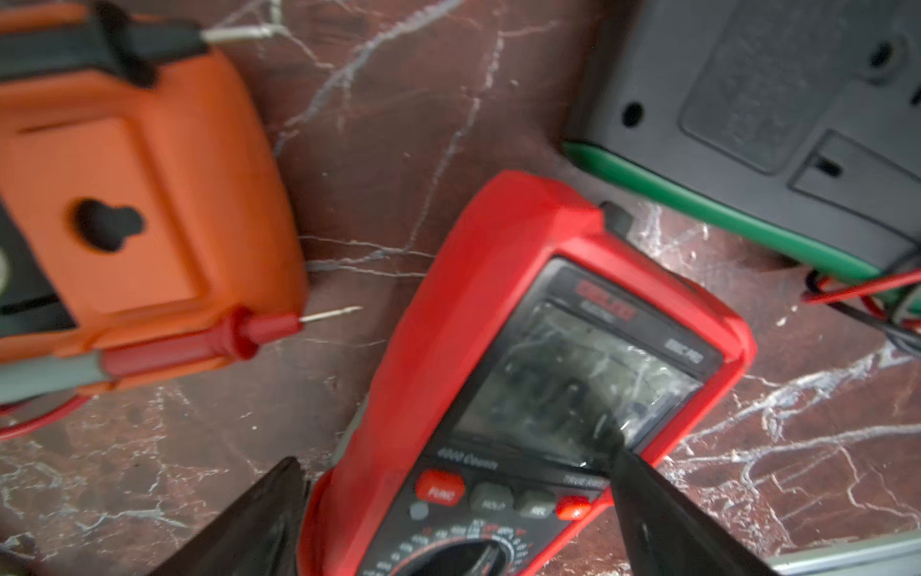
Measured along the approach axis, the fingertips are short of the orange multimeter at (124, 209) by 11 mm.
Measured along the approach axis, the fingertips are short of the green-edged multimeter at (748, 124) by 24 mm.
Viewed through the wrist-mounted camera, the green-edged multimeter at (748, 124) is displaced vertically from the gripper's boresight by 85 mm up.
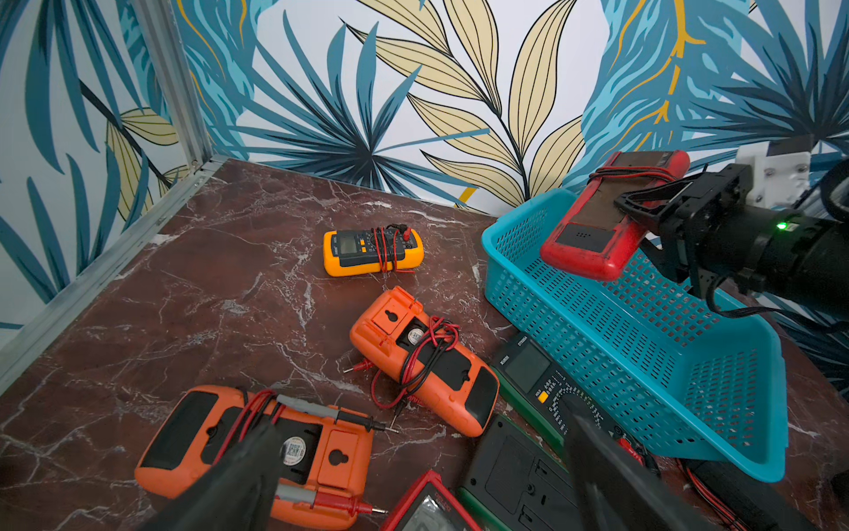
Measured along the approach axis, the fingertips are short of the basket at (598, 349) by 194 mm.
